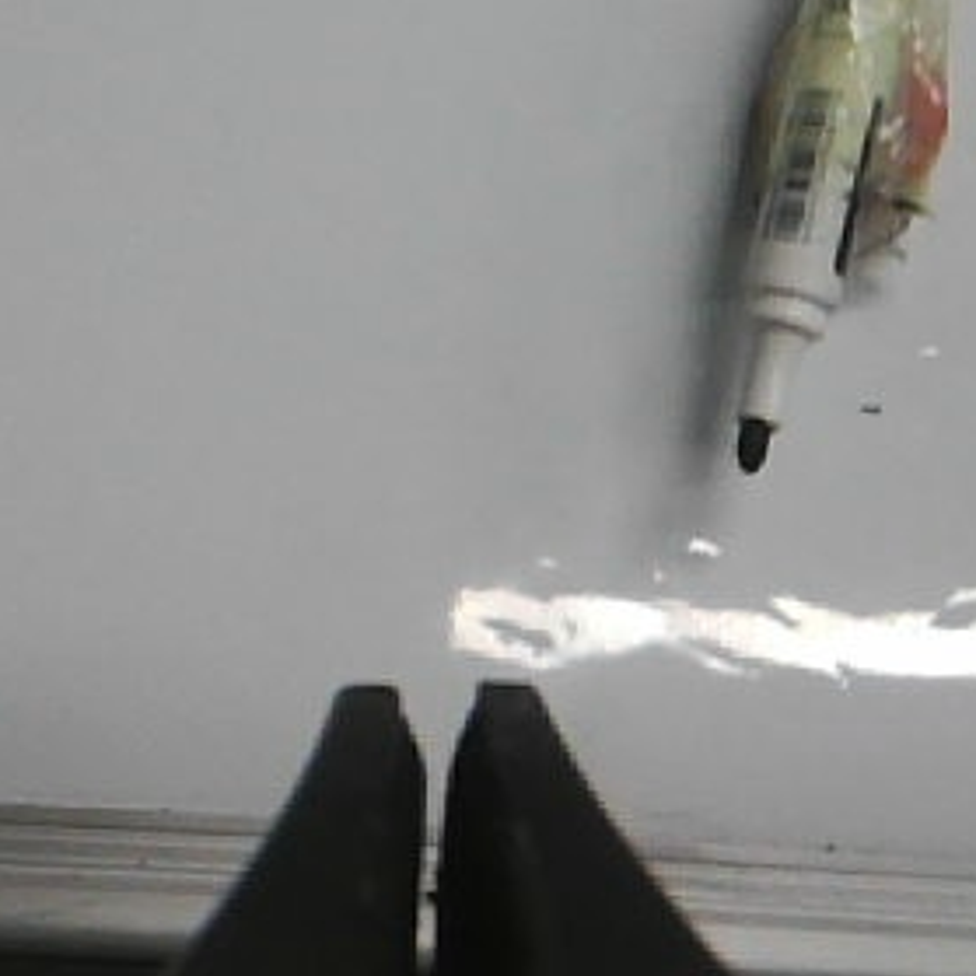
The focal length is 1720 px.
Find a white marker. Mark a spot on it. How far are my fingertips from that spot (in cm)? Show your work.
Where the fingertips would meet: at (433, 808), depth: about 11.6 cm
White marker: at (837, 71), depth: about 25.8 cm
Forward = object depth - fingertip depth = 25.8 - 11.6 = 14.2 cm
Right of the fingertips: about 6.0 cm
Down from the fingertips: about -7.0 cm
Distance = sqrt(forward^2 + right^2 + down^2) = sqrt(14.2^2 + 6.0^2 + (-7.0)^2) = 16.9 cm
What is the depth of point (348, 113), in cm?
27.6
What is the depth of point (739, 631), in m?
0.27
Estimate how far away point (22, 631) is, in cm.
25.8
